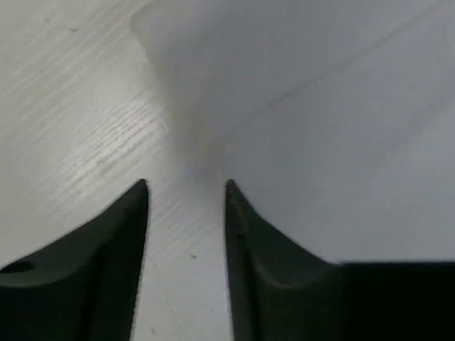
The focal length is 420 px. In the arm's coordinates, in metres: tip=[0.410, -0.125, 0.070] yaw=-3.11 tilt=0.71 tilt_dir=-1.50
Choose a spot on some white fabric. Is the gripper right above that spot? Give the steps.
White fabric: pixel (355, 59)
Going straight down, the gripper lands at: (193, 153)
Error right in the picture ≈ 0.074 m
Error up in the picture ≈ 0.045 m
Picture right, in the arm's axes = (cos(yaw), sin(yaw)) = (cos(-3.11), sin(-3.11)) = (-1.000, -0.032)
Picture up, in the arm's axes = (-sin(yaw), cos(yaw)) = (0.032, -1.000)
Move = error right × picture right + error up × picture up = 0.074 × (-1.000, -0.032) + 0.045 × (0.032, -1.000) = (-0.073, -0.047) m
Target = tip + move = (0.410, -0.125) + (-0.073, -0.047) = (0.337, -0.172) m
Length of the move = √((-0.073)² + (-0.047)²) = 0.087 m
Lined up (within 0.02 m)? 0.087 ≥ 0.02, so no
